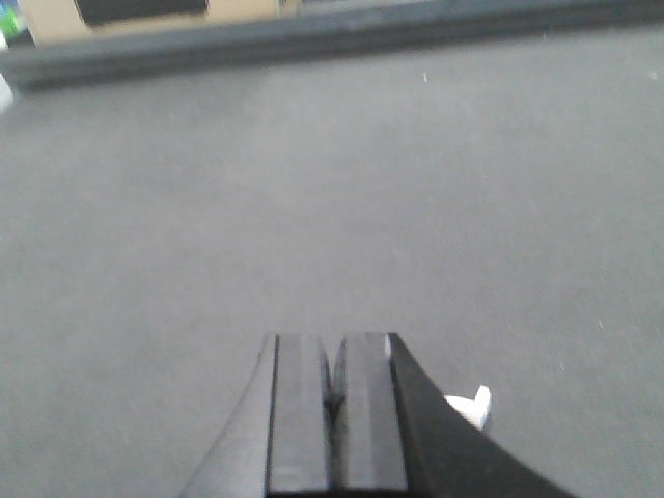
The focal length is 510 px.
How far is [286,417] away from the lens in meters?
0.087

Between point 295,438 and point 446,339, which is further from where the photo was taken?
point 446,339

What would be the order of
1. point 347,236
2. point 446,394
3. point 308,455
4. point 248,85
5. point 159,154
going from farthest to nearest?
point 248,85, point 159,154, point 347,236, point 446,394, point 308,455

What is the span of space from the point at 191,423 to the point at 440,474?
37.4 centimetres

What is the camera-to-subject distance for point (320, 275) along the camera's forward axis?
1.655 feet

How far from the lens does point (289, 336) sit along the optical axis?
0.107 metres

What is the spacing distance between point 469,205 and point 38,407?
1.449 ft

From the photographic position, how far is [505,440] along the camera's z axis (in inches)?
13.97

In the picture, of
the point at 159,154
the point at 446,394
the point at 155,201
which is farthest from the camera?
the point at 159,154

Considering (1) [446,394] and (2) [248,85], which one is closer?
(1) [446,394]

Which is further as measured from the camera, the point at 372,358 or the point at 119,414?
the point at 119,414

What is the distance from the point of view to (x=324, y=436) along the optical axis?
0.083m

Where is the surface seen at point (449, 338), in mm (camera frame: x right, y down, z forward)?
(97, 87, 423)

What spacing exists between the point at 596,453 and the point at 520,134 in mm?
397

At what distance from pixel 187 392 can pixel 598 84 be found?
632 millimetres

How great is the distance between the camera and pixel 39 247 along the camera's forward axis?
2.034 feet

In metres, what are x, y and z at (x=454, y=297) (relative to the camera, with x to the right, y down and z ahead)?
(0.109, 0.057, 0.455)

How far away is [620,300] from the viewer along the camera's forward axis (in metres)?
0.424

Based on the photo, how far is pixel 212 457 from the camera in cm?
7.9

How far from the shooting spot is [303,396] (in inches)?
3.58

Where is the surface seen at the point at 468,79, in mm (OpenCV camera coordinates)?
(201, -225, 759)

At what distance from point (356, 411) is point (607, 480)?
315 mm

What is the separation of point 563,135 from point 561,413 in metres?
0.367
